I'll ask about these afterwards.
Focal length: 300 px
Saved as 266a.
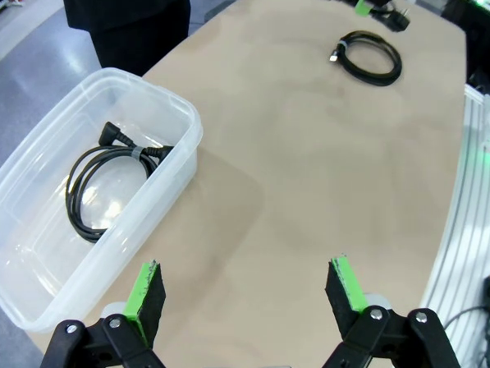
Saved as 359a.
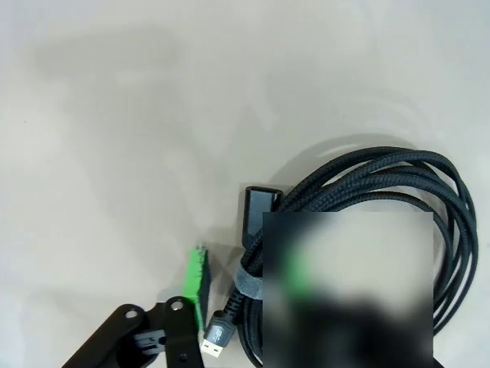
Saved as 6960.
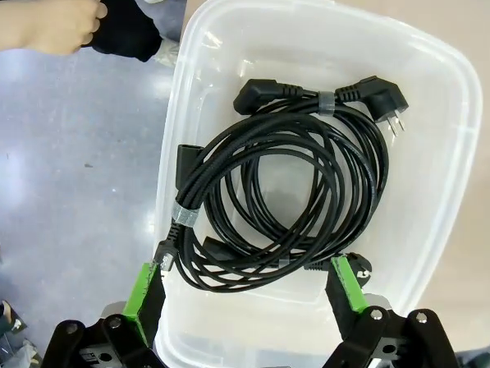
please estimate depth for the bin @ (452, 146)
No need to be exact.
18 cm.

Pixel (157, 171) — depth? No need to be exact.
124 cm.

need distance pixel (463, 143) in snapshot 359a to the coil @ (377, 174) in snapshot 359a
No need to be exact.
7 cm.

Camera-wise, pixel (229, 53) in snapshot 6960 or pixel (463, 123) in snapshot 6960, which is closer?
Pixel (463, 123) in snapshot 6960.

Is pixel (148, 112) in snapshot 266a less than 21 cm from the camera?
No.

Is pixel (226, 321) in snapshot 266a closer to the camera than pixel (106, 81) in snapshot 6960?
Yes.

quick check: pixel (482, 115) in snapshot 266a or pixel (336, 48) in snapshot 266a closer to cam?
Pixel (336, 48) in snapshot 266a.

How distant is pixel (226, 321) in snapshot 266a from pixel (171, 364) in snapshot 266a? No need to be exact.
9 cm.

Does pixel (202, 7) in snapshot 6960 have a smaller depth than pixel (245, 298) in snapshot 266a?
Yes.

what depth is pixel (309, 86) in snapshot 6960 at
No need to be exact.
26 cm.

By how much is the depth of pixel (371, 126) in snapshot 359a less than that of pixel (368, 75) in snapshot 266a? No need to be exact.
37 cm.

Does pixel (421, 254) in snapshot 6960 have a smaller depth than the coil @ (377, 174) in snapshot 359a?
No.

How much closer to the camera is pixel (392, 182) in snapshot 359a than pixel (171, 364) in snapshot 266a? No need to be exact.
19 cm.

